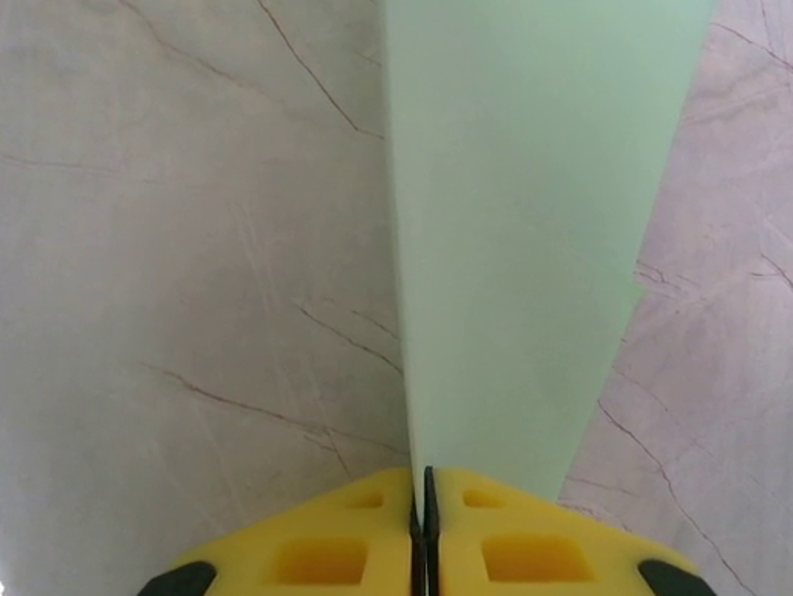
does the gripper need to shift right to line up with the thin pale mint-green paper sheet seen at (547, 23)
yep

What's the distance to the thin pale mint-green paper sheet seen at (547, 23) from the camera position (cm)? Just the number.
11.6

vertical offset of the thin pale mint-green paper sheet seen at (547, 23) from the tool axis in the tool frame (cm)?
6.4 up

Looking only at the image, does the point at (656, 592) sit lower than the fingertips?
yep

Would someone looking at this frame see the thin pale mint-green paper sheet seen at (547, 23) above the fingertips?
yep

